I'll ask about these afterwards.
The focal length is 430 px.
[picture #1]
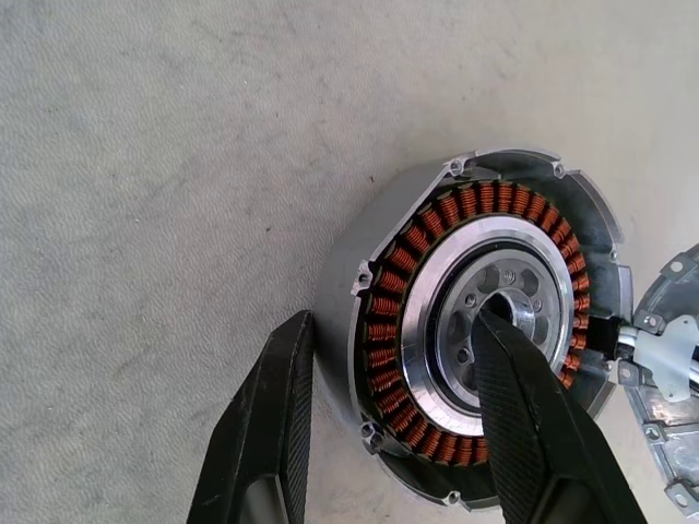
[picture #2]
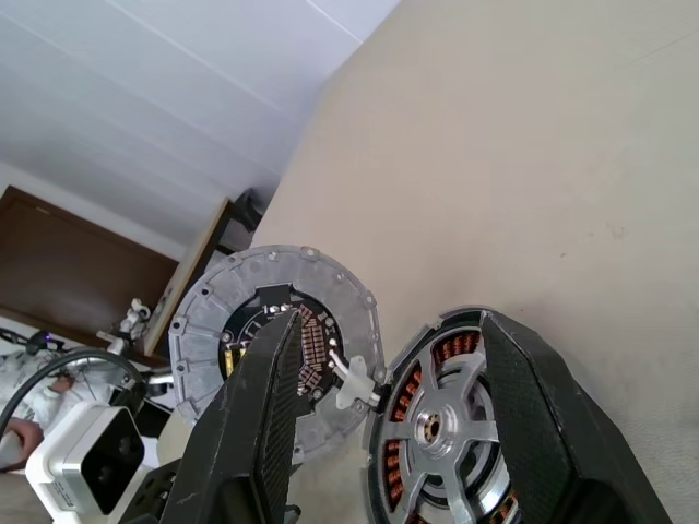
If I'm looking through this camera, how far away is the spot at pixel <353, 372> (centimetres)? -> ~17.1 centimeters
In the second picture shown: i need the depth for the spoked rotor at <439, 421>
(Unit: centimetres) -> ~14.4 centimeters
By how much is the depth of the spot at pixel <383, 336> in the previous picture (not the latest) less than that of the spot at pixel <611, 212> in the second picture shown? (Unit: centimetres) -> 6.3 centimeters
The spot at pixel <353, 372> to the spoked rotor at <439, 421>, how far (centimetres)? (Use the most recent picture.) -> ~4.0 centimeters
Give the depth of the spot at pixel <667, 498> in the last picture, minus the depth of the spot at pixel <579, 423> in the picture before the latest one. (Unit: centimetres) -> 4.4 centimeters
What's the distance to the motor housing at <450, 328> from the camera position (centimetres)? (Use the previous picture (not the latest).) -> ~10.4 centimeters
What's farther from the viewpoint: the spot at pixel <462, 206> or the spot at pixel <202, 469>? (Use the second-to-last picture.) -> the spot at pixel <462, 206>
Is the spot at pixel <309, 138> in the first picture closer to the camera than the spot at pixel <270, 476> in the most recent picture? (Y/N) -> N
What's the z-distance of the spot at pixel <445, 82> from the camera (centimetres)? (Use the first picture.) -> ~14.1 centimeters
